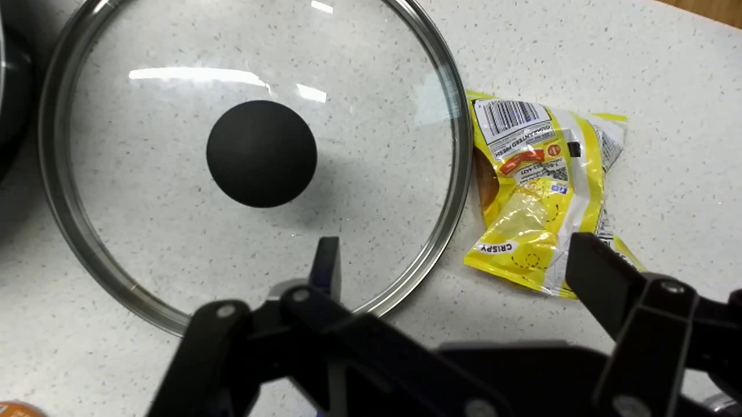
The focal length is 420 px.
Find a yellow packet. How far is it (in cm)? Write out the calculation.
Location: (533, 202)
Endpoints: (554, 295), (556, 108)
Apparent size = sqrt((556 - 554)**2 + (295 - 108)**2) = 187 px
Real size ~ 12.3 cm
Distance = focal length * real size / apparent size = 420 * 12.3 / 187 = 27.6 cm
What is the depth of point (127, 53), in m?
0.27
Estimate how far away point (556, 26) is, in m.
0.31
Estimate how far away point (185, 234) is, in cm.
29.2
